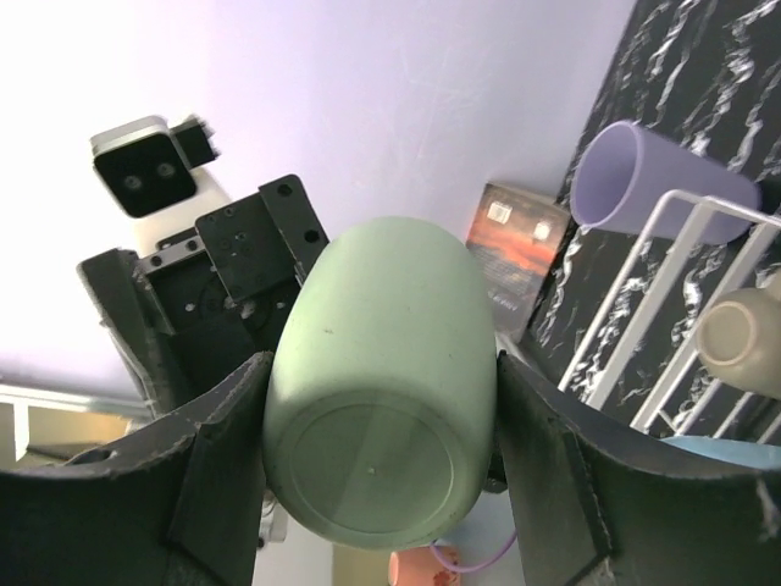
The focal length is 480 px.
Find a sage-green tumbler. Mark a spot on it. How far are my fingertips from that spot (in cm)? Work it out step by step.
Where the fingertips would meet: pixel (389, 360), depth ≈ 14.9 cm
Sage-green tumbler: pixel (378, 426), depth ≈ 10.7 cm
Forward = object depth - fingertip depth = 10.7 - 14.9 = -4.2 cm
Right of the fingertips ≈ -0.2 cm
Down from the fingertips ≈ 0.9 cm
Distance = √(forward² + right² + down²) = √((-4.2)² + (-0.2)² + 0.9²) = 4.3 cm
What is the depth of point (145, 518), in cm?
6.3
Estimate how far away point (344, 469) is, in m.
0.112
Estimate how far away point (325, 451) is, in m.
0.110
